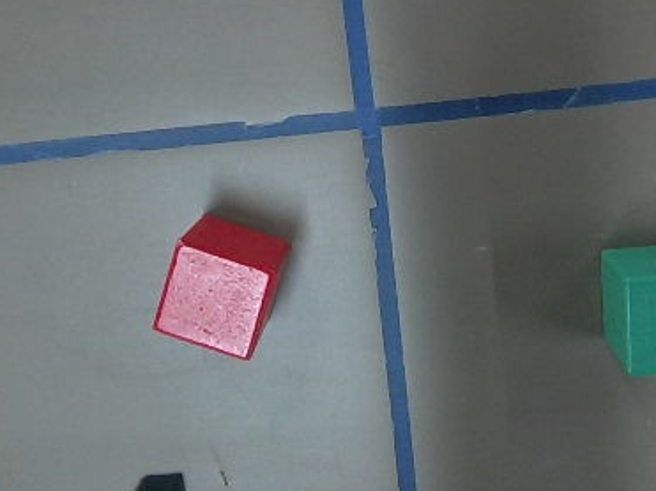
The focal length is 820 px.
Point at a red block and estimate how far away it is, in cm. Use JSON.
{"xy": [227, 265], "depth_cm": 37.8}
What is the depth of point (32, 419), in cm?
45.5
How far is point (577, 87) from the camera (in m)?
0.405
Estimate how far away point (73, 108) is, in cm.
41.7
